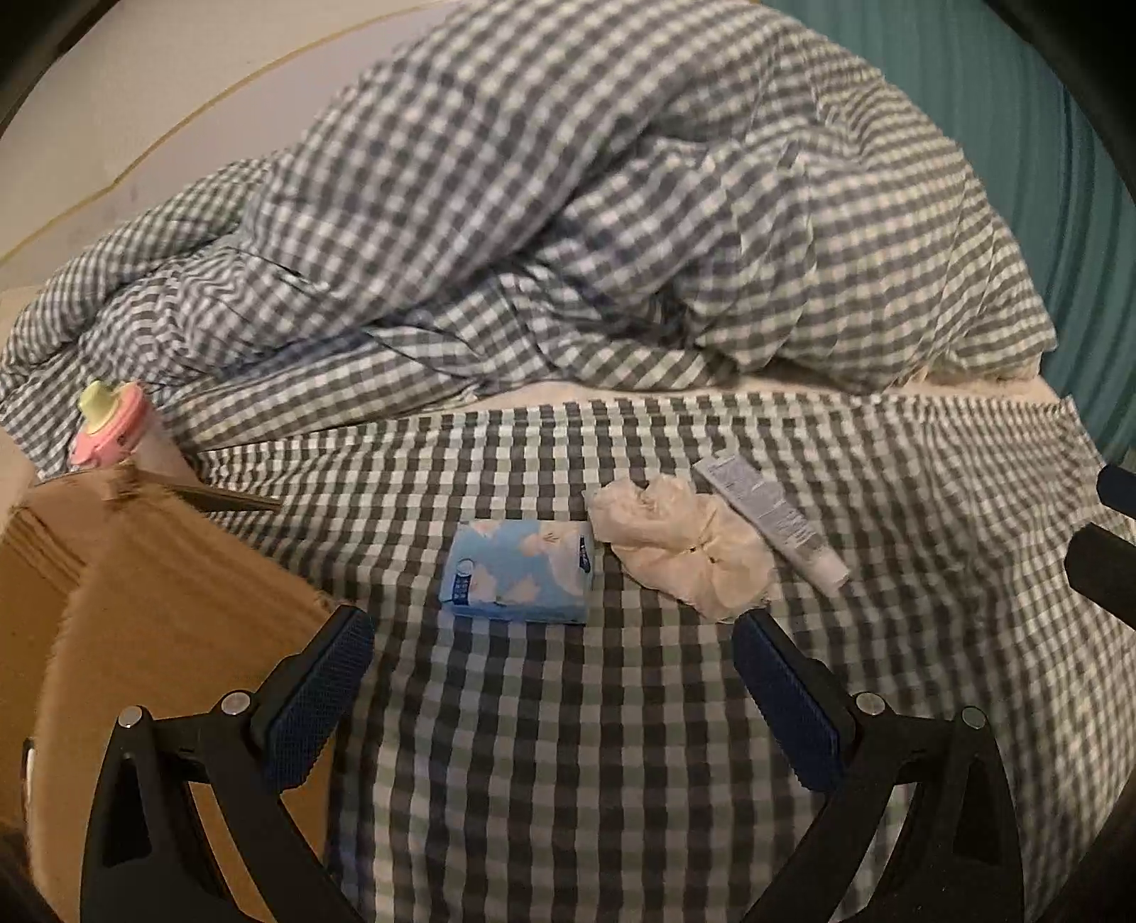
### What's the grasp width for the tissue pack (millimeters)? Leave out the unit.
53

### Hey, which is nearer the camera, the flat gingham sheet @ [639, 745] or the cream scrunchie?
flat gingham sheet

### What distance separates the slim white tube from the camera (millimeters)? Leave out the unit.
221

